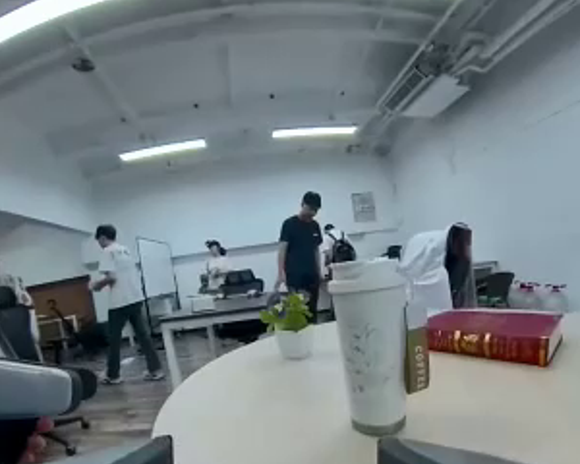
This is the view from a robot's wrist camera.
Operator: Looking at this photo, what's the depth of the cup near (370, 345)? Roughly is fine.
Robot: 1 foot
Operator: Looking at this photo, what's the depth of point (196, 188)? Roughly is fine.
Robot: 18 feet
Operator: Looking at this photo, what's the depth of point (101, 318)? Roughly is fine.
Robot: 16 feet
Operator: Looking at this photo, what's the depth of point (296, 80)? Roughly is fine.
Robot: 13 feet
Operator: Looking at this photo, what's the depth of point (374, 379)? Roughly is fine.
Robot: 1 foot
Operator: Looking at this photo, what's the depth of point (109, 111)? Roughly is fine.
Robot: 12 feet
